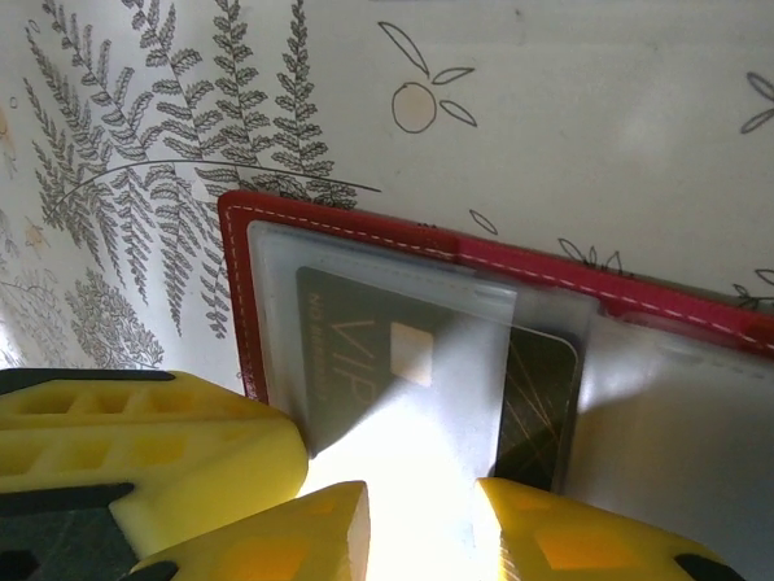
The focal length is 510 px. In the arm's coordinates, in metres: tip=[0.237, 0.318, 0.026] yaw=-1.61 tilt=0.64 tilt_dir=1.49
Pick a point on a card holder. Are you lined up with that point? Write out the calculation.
Card holder: at (692, 433)
Where the gripper would land if lowered straight down: (445, 482)
Gap right in the image ≈ 0.038 m
Gap up in the image ≈ 0.027 m
Image right, in the arm's axes = (cos(yaw), sin(yaw)) = (cos(-1.61), sin(-1.61)) = (-0.039, -0.999)
Image up, in the arm's axes = (-sin(yaw), cos(yaw)) = (0.999, -0.039)
Move = gap right · image right + gap up · image up = 0.038 · (-0.039, -0.999) + 0.027 · (0.999, -0.039) = (0.025, -0.039) m
New position = tip + move = (0.237, 0.318) + (0.025, -0.039) = (0.262, 0.279) m
Distance to move = √(0.025² + (-0.039)²) = 0.046 m
Lined up (within 0.02 m)? 0.046 ≥ 0.02, so no
